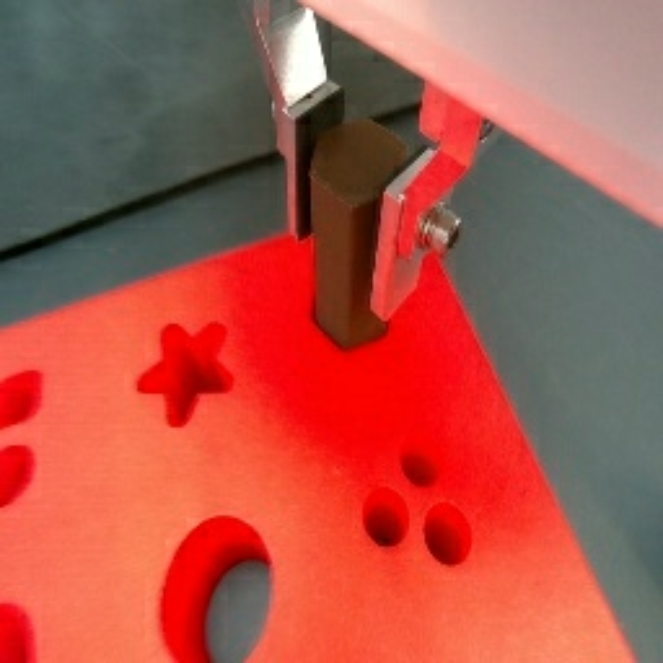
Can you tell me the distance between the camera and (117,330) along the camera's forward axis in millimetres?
174

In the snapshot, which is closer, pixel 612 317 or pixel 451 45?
pixel 451 45

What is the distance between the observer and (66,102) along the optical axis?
25.3 cm

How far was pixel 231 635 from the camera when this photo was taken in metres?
0.16

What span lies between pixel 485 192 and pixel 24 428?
0.27 metres

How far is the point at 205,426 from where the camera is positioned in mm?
153

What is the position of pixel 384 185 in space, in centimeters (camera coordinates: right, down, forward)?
(1.8, -3.3, 12.0)

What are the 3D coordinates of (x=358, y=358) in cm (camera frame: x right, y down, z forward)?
(1.4, 0.7, 16.2)

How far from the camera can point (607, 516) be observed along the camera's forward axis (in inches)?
7.06

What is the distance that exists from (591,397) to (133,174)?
0.29m

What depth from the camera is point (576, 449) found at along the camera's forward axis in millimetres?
193

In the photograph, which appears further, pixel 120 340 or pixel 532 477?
pixel 120 340

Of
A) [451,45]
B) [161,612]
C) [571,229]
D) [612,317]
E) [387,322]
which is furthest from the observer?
[571,229]

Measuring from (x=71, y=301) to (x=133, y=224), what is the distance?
55 millimetres

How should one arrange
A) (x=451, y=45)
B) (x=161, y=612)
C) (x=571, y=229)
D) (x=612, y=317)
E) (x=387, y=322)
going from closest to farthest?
1. (x=451, y=45)
2. (x=161, y=612)
3. (x=387, y=322)
4. (x=612, y=317)
5. (x=571, y=229)

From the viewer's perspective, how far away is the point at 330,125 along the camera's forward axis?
0.13 metres

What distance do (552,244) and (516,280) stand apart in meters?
0.04

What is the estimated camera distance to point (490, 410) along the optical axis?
0.15m

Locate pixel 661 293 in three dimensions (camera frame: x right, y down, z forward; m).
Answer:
(0.193, -0.017, 0.229)

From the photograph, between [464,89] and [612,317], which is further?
[612,317]

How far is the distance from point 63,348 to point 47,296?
0.332 feet

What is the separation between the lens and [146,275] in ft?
0.83

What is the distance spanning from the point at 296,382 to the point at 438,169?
0.08 metres
